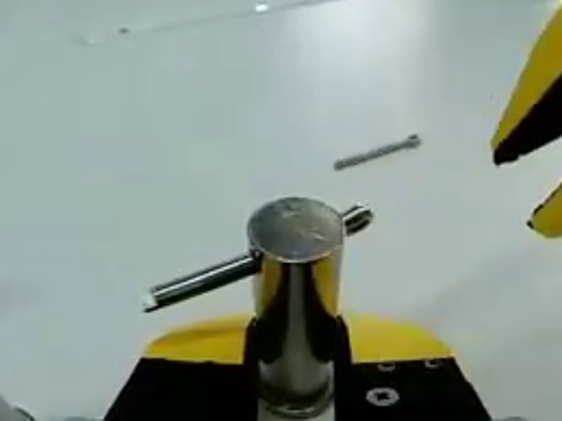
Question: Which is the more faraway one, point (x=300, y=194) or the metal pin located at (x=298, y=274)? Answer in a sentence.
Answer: Of point (x=300, y=194) and the metal pin located at (x=298, y=274), the one farther from the camera is point (x=300, y=194).

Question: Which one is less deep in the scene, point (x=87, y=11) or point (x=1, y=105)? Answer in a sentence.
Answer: Between point (x=87, y=11) and point (x=1, y=105), the one more in the foreground is point (x=1, y=105).

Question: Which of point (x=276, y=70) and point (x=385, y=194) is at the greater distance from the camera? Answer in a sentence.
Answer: Of point (x=276, y=70) and point (x=385, y=194), the one farther from the camera is point (x=276, y=70).

